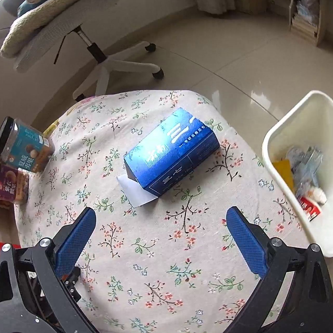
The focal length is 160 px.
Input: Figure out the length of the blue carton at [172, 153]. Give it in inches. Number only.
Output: 4.2
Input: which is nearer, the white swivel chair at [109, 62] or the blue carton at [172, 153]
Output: blue carton
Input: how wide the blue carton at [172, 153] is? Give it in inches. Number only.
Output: 2.9
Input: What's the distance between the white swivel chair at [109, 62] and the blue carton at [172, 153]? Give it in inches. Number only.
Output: 28.4
